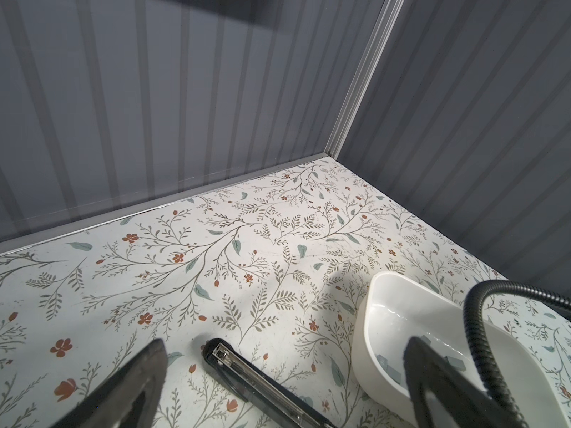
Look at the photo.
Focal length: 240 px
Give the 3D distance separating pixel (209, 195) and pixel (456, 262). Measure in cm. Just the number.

56.5

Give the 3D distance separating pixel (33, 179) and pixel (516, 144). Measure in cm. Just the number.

88.4

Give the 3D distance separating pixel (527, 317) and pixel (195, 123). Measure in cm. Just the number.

73.6

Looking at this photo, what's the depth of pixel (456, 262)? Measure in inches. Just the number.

21.8

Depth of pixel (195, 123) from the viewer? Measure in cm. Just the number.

42.7

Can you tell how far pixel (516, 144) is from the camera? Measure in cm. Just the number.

54.2

